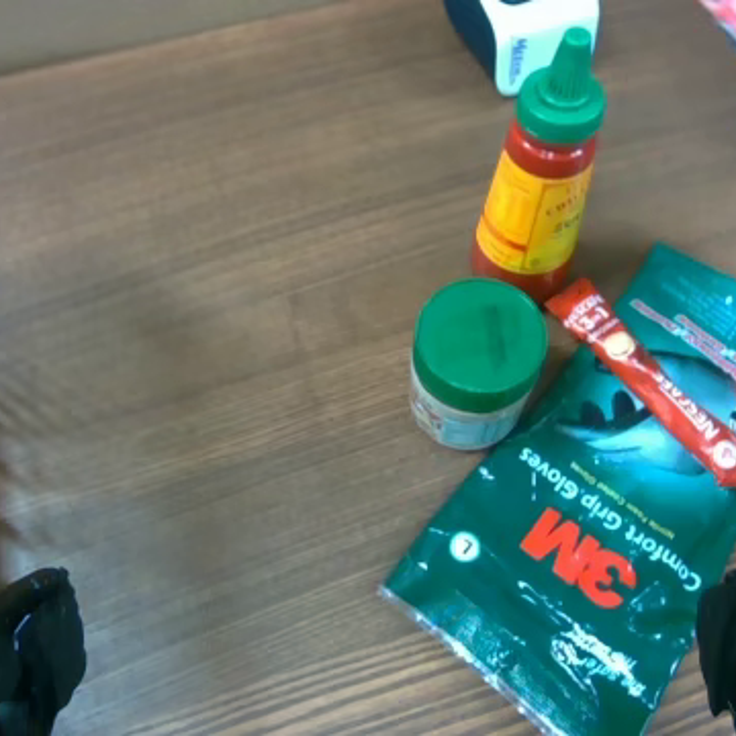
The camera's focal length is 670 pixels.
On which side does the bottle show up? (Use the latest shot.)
right
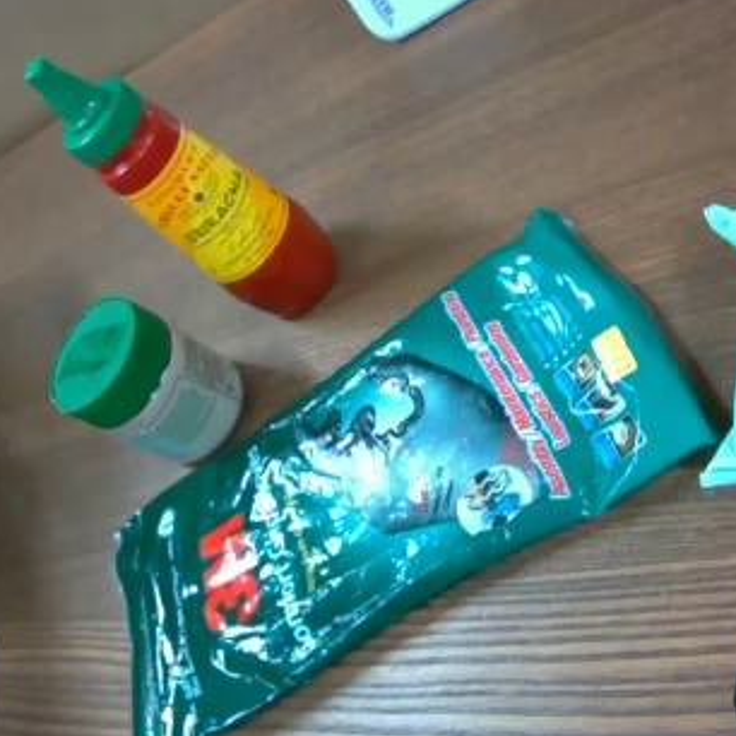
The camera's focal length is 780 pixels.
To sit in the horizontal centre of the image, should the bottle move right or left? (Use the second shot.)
right
